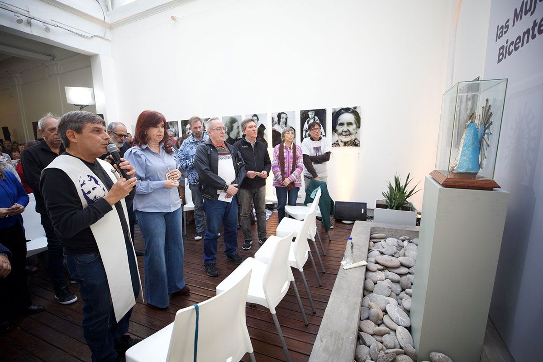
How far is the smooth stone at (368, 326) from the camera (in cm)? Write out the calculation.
Endpoints: (359, 325), (375, 325)
Real size ≈ 14.0 cm
Size in the image = 375 − 359 = 16 px
Focal length ≈ 250 px
Depth = focal length × real size ÷ size in the image = 250 × 14.0 ÷ 16 = 218.8 cm
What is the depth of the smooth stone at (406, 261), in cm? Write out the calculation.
Endpoints: (397, 258), (415, 264)
Real size ≈ 21.3 cm
Size in the image = √((415 − 397)² + (264 − 258)²) = 19 px
Depth = focal length × real size ÷ size in the image = 250 × 21.3 ÷ 19 = 280.3 cm
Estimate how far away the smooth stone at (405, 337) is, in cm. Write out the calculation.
Endpoints: (398, 326), (407, 347)
Real size ≈ 17.8 cm
Size in the image = √((407 − 398)² + (347 − 326)²) = 23 px
Depth = focal length × real size ÷ size in the image = 250 × 17.8 ÷ 23 = 193.5 cm
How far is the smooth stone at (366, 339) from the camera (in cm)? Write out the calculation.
Endpoints: (358, 332), (375, 341)
Real size ≈ 15.4 cm
Size in the image = √((375 − 358)² + (341 − 332)²) = 19 px
Depth = focal length × real size ÷ size in the image = 250 × 15.4 ÷ 19 = 202.6 cm
